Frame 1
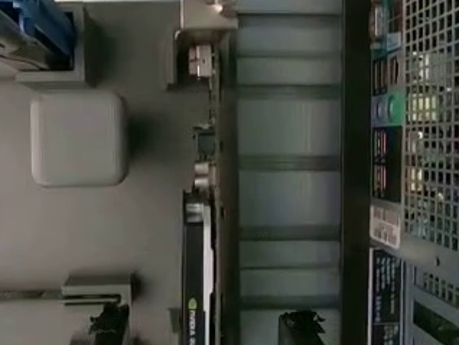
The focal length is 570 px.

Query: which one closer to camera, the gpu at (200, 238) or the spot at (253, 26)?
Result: gpu at (200, 238)
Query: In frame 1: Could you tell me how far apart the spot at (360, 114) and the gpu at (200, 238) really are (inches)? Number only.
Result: 5
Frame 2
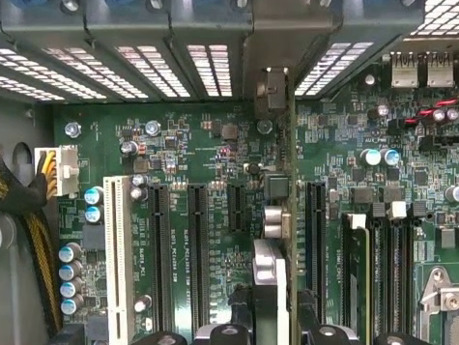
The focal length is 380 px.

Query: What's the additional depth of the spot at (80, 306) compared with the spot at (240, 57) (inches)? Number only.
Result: 3
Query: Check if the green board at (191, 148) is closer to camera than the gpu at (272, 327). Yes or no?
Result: no
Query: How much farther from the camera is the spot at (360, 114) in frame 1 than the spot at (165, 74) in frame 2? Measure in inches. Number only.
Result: 7
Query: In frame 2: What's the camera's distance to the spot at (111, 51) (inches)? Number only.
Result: 4
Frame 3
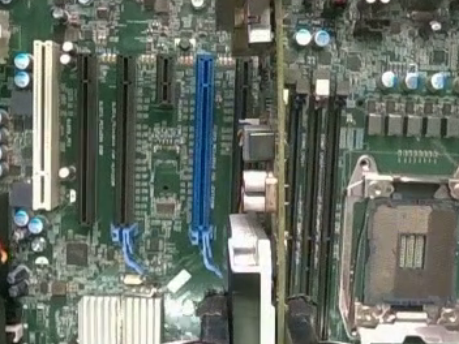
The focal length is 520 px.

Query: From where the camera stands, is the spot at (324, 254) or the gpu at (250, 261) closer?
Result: gpu at (250, 261)
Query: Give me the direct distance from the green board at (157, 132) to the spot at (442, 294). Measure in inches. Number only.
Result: 7
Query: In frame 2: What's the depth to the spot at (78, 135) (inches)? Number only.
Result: 8
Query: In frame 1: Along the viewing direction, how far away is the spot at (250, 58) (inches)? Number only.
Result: 13
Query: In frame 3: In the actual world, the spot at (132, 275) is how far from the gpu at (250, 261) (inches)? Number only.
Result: 6
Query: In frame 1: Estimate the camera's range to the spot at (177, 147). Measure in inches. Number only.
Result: 12
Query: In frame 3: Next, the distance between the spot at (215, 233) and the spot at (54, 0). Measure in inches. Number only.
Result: 6
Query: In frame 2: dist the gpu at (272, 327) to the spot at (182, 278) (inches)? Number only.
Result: 3
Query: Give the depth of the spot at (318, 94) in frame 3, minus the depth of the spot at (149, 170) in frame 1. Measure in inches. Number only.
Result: -2
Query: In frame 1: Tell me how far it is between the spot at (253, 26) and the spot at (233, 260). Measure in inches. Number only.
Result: 5
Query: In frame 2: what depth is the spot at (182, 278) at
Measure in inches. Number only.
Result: 8
